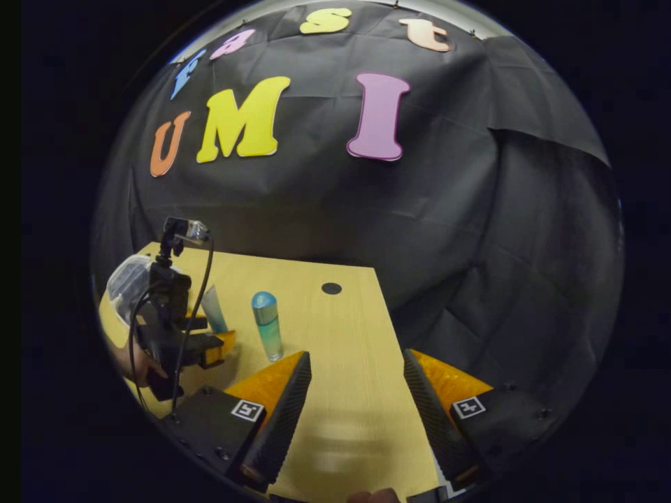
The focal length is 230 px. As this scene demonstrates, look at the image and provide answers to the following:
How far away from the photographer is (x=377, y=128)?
60.2 cm

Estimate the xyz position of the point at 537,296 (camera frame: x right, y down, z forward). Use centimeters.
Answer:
(63.4, 14.2, 50.3)

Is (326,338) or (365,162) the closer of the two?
(326,338)

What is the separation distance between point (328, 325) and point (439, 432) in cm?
47.0

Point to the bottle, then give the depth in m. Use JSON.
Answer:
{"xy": [268, 327], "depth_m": 0.337}

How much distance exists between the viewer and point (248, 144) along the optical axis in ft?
2.089

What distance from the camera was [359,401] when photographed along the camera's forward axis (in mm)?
313

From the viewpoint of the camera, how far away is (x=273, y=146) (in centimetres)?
64.1

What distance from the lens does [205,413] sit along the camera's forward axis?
2.26 inches

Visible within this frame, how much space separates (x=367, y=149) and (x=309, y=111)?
0.232 meters

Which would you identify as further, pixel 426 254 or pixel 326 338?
pixel 426 254

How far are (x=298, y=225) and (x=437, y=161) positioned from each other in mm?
518

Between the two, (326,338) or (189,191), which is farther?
(189,191)

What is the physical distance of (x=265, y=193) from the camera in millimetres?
705

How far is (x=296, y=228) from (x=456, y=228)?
55.8 centimetres

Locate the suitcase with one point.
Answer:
(124, 279)

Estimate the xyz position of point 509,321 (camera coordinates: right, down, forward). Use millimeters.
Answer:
(601, 262, 594)

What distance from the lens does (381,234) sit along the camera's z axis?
760 mm

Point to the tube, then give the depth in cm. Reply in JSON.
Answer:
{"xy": [214, 310], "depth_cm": 36.3}

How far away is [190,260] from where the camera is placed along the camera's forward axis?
2.464 ft
